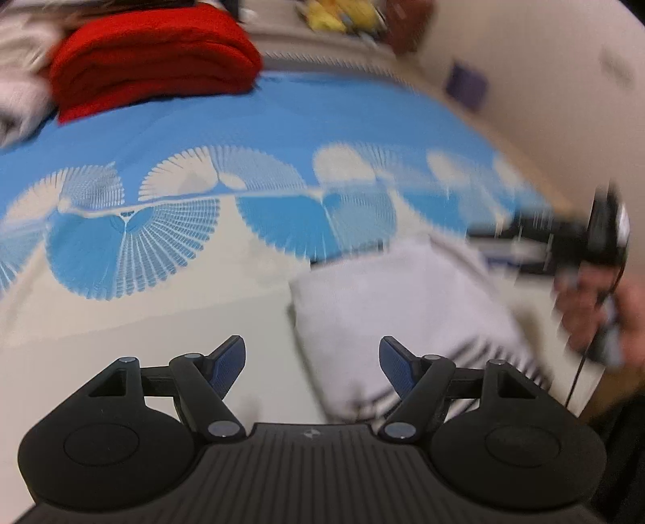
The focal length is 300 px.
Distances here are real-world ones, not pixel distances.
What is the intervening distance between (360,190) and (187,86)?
53.9 cm

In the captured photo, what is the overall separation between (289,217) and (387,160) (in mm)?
300

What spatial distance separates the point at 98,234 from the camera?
1.064 feet

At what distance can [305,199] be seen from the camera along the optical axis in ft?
1.484

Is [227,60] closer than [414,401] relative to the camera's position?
No

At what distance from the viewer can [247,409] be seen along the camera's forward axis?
235mm

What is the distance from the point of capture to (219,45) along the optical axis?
1.758 feet

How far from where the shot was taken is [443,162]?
0.661 meters

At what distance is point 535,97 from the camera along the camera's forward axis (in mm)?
887

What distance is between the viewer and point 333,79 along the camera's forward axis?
2.966 feet

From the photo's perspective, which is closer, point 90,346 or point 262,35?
point 90,346

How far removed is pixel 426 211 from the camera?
1.652ft

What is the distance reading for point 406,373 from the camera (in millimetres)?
103

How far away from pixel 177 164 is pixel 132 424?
491 millimetres

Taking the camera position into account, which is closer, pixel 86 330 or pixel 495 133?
pixel 86 330

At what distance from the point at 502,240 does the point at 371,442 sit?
284mm

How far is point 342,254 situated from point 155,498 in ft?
1.222

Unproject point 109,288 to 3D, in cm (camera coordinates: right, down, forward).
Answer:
(-24.0, 2.2, 28.4)

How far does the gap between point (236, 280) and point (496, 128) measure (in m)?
1.445

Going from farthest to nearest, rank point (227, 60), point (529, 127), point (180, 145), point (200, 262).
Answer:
point (529, 127)
point (227, 60)
point (180, 145)
point (200, 262)

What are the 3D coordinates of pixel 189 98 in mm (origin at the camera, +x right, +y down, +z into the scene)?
(-328, -440, 624)

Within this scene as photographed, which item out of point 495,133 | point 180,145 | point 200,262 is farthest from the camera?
point 495,133

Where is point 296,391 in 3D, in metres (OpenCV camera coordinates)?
(-0.018, 0.112, 0.255)
